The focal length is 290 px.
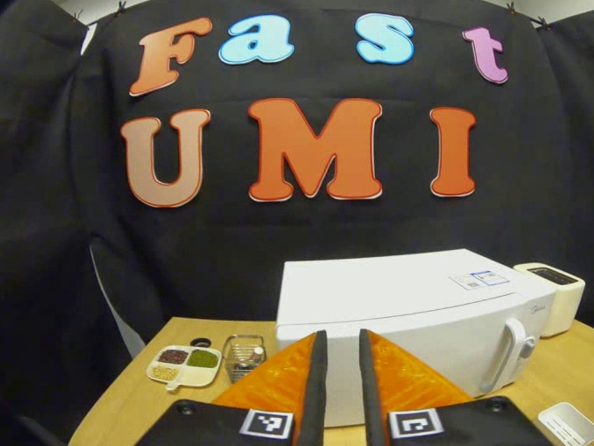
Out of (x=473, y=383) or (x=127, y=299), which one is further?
(x=127, y=299)

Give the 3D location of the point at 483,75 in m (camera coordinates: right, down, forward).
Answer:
(0.601, -0.563, 0.667)

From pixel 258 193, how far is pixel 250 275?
0.917ft

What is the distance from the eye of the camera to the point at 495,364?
311mm

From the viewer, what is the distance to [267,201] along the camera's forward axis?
77.8cm

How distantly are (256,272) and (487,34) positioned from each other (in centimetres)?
124.4

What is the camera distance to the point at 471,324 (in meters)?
0.285

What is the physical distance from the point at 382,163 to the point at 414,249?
306mm

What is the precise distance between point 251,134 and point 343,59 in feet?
1.202

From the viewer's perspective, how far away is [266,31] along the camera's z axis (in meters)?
0.685

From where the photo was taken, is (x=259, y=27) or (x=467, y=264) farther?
(x=259, y=27)

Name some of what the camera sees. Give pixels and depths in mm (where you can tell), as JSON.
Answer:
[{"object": "small white tray", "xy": [570, 425]}, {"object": "wire basket", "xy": [244, 353]}, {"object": "white microwave", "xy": [408, 314], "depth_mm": 309}]

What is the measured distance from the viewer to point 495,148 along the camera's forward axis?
28.03 inches

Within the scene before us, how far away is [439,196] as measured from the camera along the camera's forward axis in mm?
758

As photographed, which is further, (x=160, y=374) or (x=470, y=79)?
(x=470, y=79)

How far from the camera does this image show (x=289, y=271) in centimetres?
51.2

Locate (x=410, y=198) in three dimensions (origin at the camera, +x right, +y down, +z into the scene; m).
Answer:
(0.327, -0.080, 0.764)

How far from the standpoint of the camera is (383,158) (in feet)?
2.435
